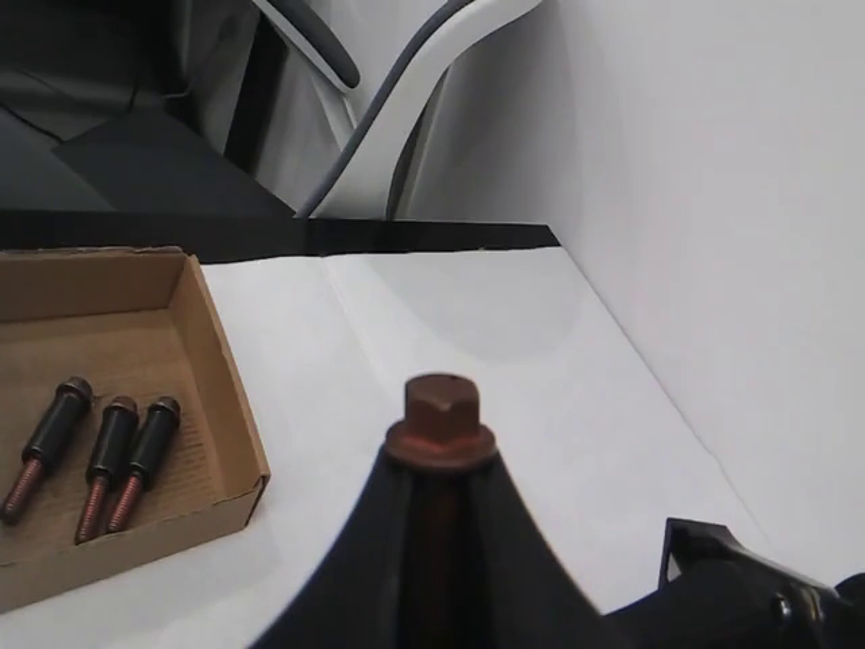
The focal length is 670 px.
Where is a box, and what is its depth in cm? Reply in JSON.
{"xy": [223, 365], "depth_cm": 35.3}
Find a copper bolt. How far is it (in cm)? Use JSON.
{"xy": [439, 417], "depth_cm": 10.1}
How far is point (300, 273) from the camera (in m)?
0.48
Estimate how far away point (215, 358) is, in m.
0.36
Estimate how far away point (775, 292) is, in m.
0.51
